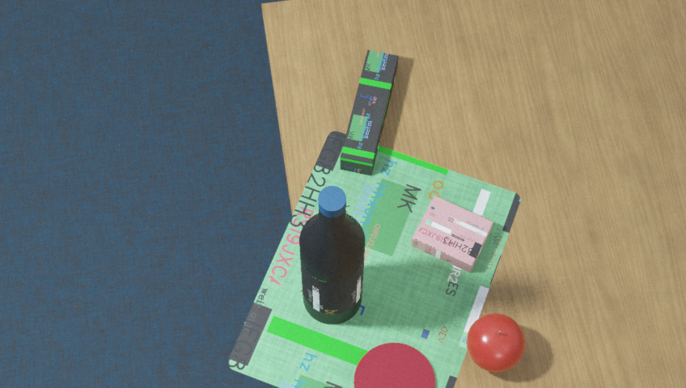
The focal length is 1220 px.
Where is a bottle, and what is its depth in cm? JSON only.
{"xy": [332, 260], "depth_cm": 137.3}
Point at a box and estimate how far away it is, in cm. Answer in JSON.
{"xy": [369, 113], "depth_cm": 164.1}
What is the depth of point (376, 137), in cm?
162.5
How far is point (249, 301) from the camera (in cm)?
224.8
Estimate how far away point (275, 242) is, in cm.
229.9
